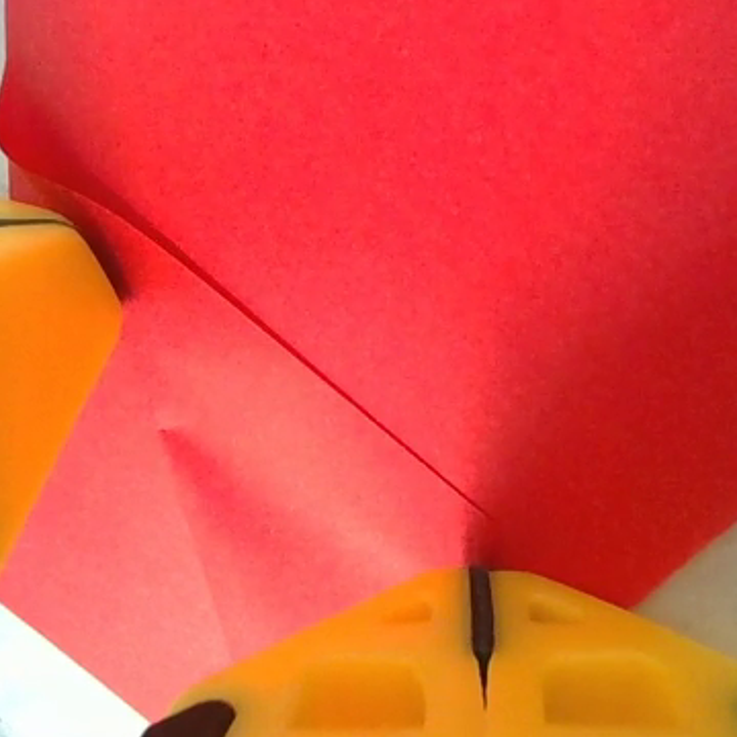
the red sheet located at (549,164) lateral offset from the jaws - 5 mm to the right
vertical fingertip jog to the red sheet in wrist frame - 55 mm up
